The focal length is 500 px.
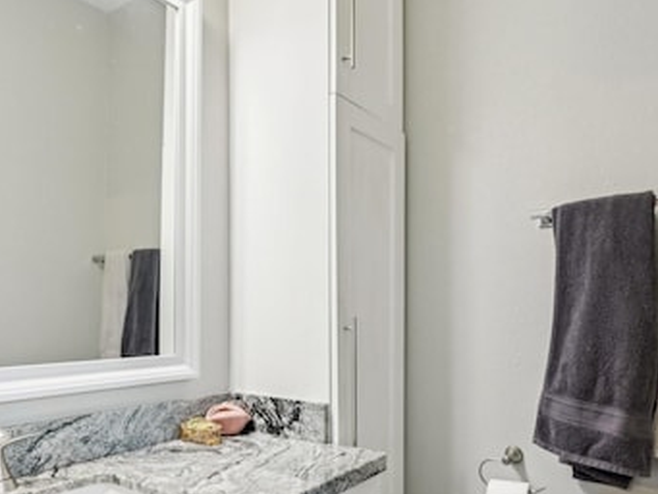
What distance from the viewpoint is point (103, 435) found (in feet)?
3.72

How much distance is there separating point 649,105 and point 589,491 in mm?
967

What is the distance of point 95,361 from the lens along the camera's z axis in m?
1.18

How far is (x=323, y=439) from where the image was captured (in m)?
1.24

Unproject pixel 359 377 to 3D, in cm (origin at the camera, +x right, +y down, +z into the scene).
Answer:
(9, 36, 132)

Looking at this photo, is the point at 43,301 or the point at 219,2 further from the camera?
the point at 219,2

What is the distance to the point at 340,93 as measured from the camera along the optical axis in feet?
4.39

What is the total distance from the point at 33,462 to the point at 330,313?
71 centimetres

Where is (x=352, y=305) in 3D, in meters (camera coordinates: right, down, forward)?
(0.06, 0.16, 1.32)

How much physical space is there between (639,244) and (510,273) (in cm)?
35

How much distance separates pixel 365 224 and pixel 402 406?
1.86ft

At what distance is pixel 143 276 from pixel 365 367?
63 cm

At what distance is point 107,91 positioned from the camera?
1.30m

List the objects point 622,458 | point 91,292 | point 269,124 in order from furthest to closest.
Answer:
point 269,124
point 91,292
point 622,458

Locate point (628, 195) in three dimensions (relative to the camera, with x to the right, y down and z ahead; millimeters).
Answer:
(683, -111, 1132)

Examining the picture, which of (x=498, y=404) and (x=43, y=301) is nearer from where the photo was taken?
(x=43, y=301)

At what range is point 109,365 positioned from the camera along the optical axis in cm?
120

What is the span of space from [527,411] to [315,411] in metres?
0.58

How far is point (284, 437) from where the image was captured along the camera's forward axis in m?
1.32

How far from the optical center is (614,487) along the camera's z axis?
1.09 meters

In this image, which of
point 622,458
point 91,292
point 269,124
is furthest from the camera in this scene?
point 269,124

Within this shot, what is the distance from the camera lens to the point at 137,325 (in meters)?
1.28

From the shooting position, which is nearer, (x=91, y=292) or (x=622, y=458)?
(x=622, y=458)
